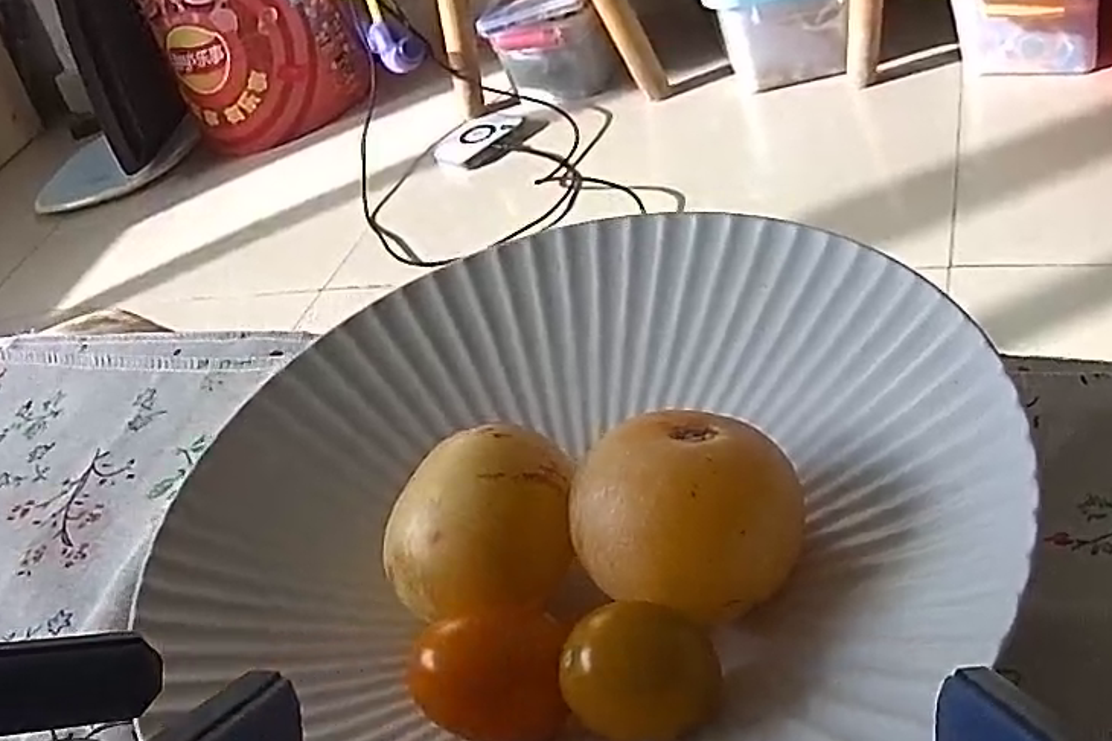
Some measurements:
gripper aperture needed for the larger tan fruit at 686,511?
4.9 cm
Determine the distance from the yellow round fruit at 477,523 to the yellow-orange small fruit at 640,671.
5.1 cm
How far is the orange small fruit at 488,676 located from the white ribbed plate at 934,363?
12.0 cm
I want the one farther from the camera, the yellow-orange small fruit at 640,671 or the white ribbed plate at 934,363.
The white ribbed plate
